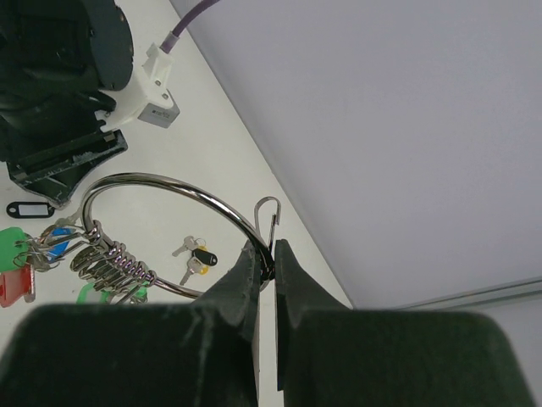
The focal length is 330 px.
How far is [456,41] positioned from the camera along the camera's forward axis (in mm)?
570

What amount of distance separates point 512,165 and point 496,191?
0.054 m

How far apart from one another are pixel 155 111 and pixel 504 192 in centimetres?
63.4

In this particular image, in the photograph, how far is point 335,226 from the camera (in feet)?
2.681

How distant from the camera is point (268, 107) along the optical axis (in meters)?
0.786

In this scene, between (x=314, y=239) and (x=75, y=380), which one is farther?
(x=314, y=239)

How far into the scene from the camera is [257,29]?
72.9 centimetres

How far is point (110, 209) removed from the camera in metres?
0.474

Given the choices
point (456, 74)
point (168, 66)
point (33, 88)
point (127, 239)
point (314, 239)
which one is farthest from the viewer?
point (314, 239)

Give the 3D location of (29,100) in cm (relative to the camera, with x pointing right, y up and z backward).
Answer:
(-18.3, 8.0, -24.6)

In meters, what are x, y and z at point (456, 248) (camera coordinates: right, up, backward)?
(0.395, -0.092, -0.699)

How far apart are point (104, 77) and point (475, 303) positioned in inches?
30.88

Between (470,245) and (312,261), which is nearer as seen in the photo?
(470,245)

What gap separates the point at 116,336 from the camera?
33 mm

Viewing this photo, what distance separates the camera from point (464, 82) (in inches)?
23.10

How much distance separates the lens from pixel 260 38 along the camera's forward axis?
73.4cm

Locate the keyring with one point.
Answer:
[152,176]

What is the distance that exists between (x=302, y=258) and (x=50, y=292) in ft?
1.683
